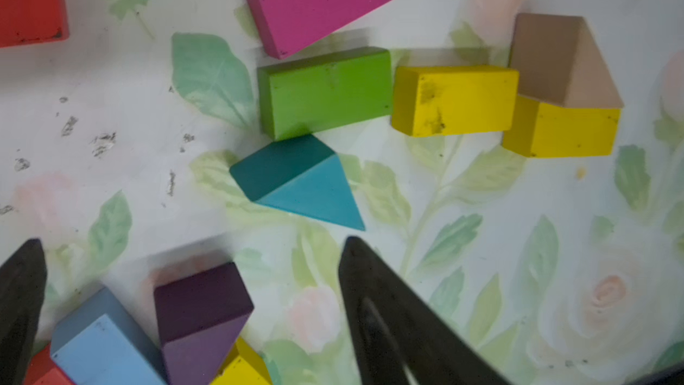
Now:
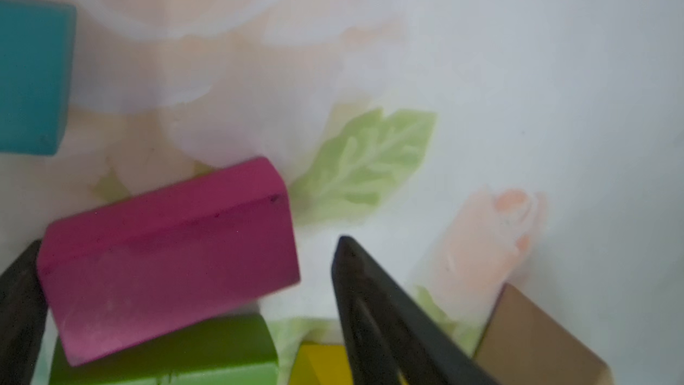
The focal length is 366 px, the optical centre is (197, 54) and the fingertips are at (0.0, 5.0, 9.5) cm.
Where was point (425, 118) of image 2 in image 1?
out of view
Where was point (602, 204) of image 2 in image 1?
out of view
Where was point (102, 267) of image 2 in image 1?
out of view
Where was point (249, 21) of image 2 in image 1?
out of view
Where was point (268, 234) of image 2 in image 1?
out of view
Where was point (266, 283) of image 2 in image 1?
[378, 0]
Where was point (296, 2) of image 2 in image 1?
out of view
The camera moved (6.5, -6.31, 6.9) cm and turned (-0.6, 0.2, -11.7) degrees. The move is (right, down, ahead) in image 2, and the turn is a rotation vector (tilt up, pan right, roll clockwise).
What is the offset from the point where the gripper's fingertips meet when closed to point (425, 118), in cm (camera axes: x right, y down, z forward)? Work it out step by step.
Match in image 1: out of view, so can't triangulate
Estimated depth ≈ 11.1 cm
Right of the camera ≈ 7.0 cm
Down from the camera ≈ 1.8 cm
From the fingertips = (right, down, depth) - fingertips = (7.0, 1.8, 11.1) - (0.0, 5.0, 9.5) = (7.0, -3.2, 1.6) cm
Between the fingers? no
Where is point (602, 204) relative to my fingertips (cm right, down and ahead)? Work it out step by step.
Match in image 1: out of view, so can't triangulate
Estimated depth ≈ 13.1 cm
Right of the camera ≈ 14.6 cm
Down from the camera ≈ 5.0 cm
From the fingertips = (right, down, depth) - fingertips = (14.6, 5.0, 13.1) - (0.0, 5.0, 9.5) = (14.6, 0.0, 3.6) cm
Between the fingers? no
